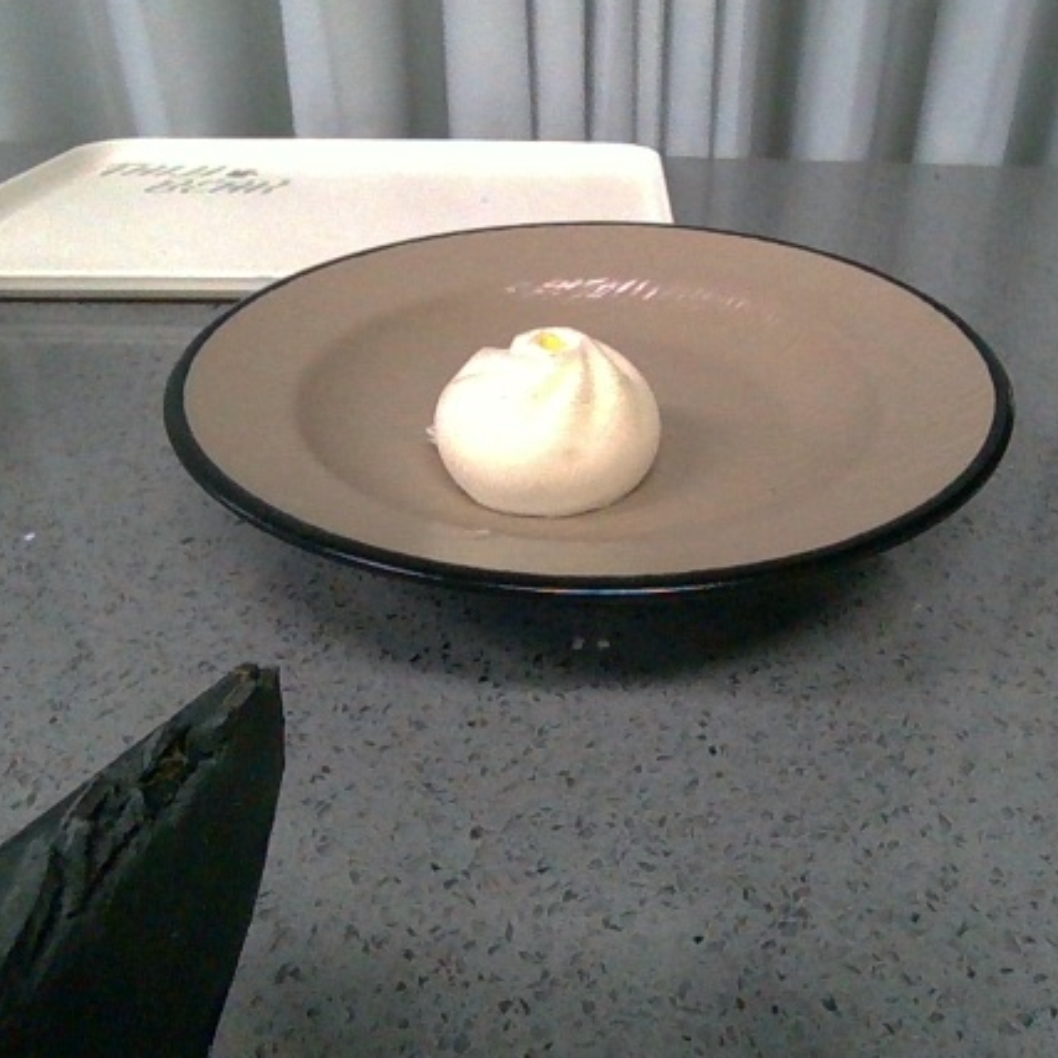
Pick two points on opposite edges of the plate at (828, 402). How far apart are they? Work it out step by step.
True span ≈ 21.0 cm
Edge pixels: (167, 408), (1012, 408)
Span in the image = 1012 - 167 = 845 px
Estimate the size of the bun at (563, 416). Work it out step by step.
True span ≈ 5.5 cm
Edge pixels: (448, 475), (643, 377)
Span in the image = sqrt((643 - 448)^2 + (475 - 377)^2) = 218 px
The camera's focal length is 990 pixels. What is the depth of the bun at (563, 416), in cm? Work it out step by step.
Distance from the camera = focal length * true span / span in the image = 990 * 5.5 / 218 = 25.0 cm
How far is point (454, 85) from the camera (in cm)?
69.2
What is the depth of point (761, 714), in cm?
22.2
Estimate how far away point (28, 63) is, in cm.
71.8
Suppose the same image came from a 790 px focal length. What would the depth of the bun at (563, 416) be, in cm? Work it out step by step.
Distance from the camera = focal length * true span / span in the image = 790 * 5.5 / 218 = 19.9 cm
